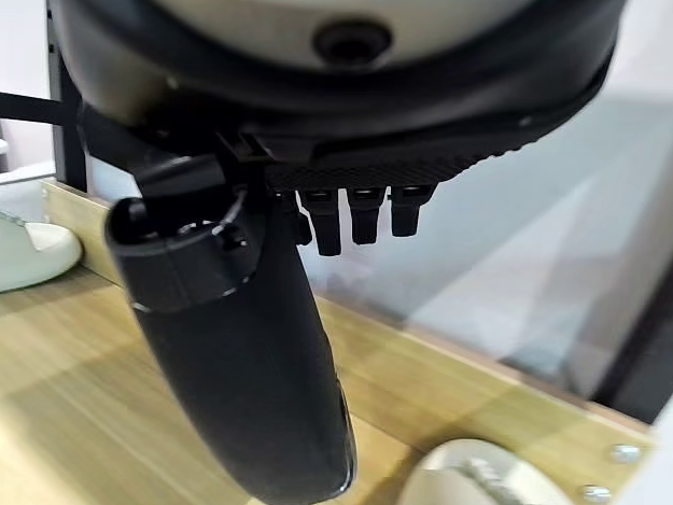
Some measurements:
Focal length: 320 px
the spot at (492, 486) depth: 0.18 m
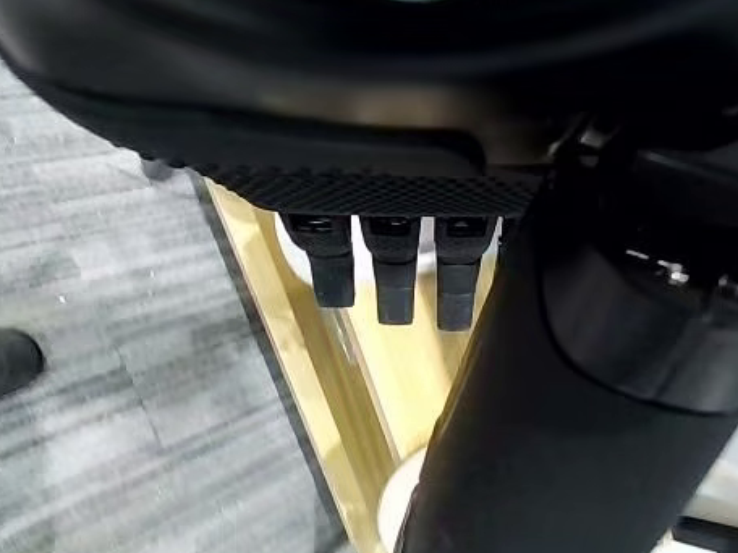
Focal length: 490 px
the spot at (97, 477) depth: 0.55 m
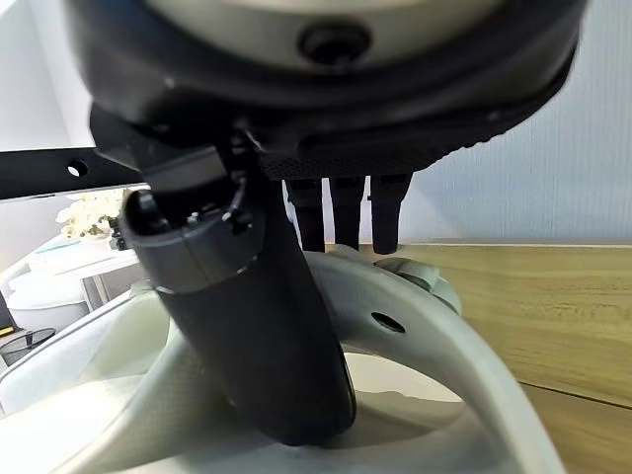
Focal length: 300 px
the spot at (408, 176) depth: 0.10 m
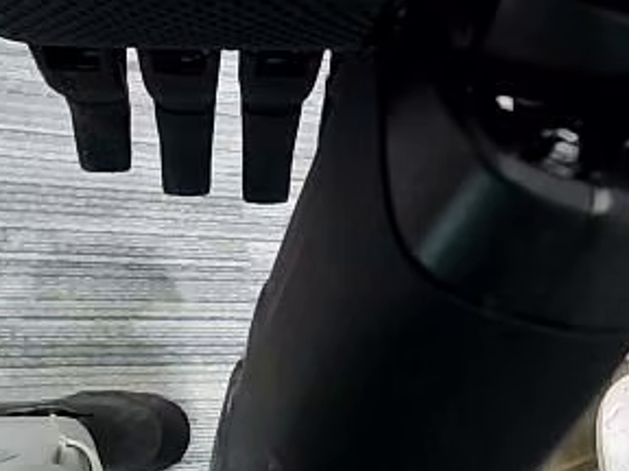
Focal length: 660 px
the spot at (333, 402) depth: 0.07 m
